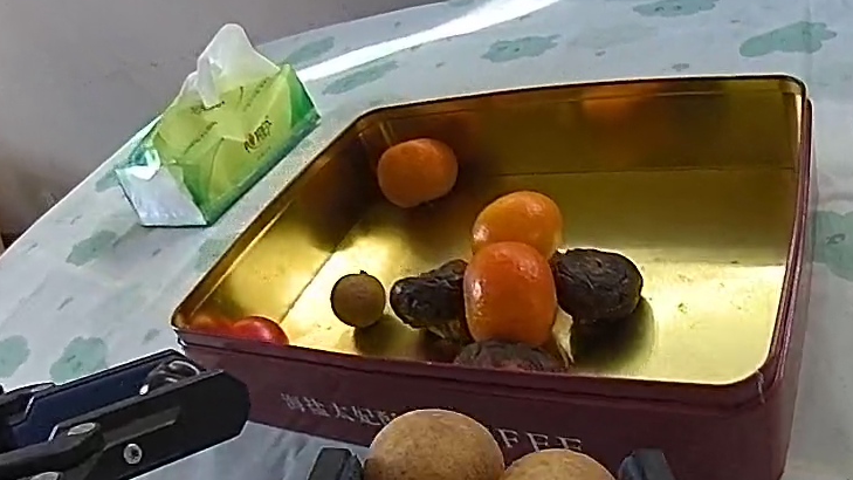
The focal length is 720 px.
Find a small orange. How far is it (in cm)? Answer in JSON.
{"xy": [509, 294], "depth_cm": 25.2}
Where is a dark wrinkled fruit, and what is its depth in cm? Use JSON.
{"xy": [600, 288], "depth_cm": 25.9}
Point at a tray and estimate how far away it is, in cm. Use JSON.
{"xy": [692, 178], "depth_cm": 32.8}
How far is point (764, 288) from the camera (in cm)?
26.0
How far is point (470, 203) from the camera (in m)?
0.37
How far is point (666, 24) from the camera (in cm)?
49.2
